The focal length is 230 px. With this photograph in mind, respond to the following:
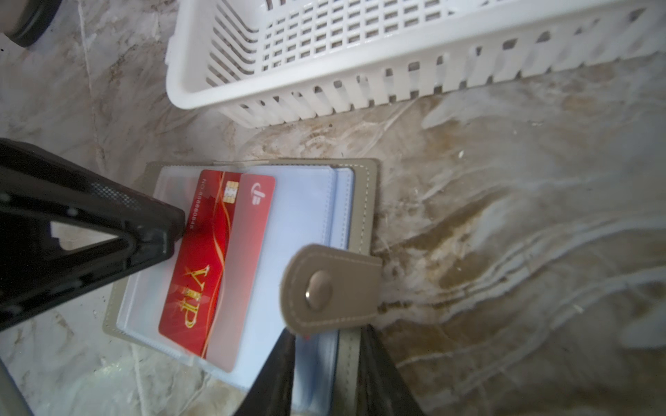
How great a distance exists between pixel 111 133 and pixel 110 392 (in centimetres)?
18.1

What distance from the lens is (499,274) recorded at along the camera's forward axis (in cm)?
8.6

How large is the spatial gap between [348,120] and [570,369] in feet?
0.399

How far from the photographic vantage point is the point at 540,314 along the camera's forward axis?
80 mm

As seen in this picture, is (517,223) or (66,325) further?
(66,325)

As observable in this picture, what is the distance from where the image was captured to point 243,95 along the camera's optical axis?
0.306 feet

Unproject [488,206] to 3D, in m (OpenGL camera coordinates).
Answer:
(0.063, 0.000, -0.091)

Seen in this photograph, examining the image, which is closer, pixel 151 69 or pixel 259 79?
pixel 259 79

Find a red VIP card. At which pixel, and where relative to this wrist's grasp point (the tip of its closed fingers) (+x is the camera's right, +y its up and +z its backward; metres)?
(213,266), offset (-0.060, 0.022, -0.025)

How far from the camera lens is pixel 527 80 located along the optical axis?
0.313ft

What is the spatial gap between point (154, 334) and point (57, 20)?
409mm

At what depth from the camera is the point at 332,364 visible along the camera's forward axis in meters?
0.097

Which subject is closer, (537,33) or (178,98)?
(537,33)

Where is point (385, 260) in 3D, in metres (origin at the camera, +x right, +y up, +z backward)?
(0.025, -0.022, -0.101)

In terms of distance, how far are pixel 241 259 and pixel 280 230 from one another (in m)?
0.025

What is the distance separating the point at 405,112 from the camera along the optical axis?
0.111 meters

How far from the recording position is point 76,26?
0.881 ft

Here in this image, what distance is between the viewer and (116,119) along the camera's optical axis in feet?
0.657
